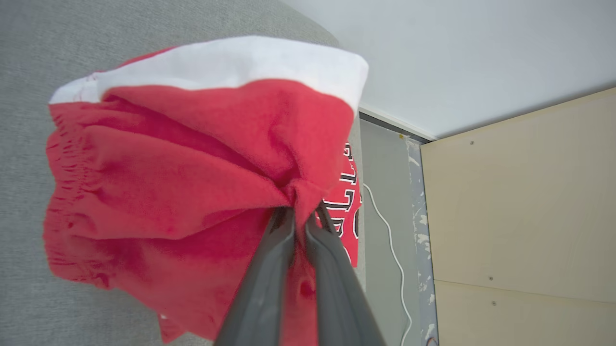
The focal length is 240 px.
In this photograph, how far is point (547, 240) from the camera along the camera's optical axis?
641 mm

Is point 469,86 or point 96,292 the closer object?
point 96,292

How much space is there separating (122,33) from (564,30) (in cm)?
77.6

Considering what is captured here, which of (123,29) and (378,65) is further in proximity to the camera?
(378,65)

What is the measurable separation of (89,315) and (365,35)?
605 mm

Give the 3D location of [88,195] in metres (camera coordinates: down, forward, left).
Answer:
(0.003, 0.123, 0.118)

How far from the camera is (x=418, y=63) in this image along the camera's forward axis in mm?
575

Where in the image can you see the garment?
(192, 192)

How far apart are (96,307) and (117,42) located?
0.21 metres

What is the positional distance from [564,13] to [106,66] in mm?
750

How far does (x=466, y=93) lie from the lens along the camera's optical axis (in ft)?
2.24

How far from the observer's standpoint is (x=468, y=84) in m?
0.65

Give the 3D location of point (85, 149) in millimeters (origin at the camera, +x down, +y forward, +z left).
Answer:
(-22, 121, 118)

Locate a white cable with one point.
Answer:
[391, 245]

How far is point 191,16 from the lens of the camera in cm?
23.2

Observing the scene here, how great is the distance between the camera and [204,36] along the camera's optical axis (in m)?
0.23

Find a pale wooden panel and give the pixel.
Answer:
[525,216]

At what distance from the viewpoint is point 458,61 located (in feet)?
1.85

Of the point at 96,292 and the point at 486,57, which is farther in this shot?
the point at 486,57

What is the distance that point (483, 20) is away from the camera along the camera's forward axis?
0.46 m
